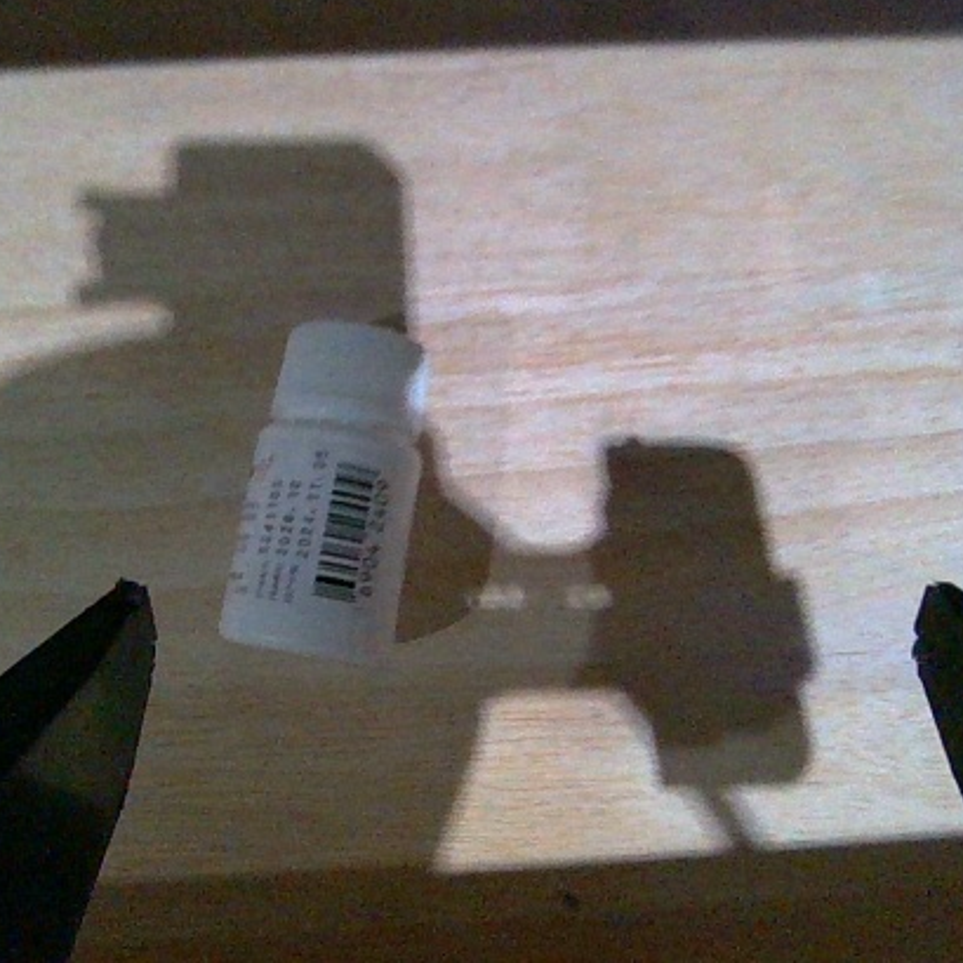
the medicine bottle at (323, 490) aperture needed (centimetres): 2.8
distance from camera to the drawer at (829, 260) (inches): 7.8
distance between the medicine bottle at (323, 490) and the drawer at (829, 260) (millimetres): 119
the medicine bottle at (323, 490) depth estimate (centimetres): 15.3
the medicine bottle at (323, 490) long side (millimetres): 56
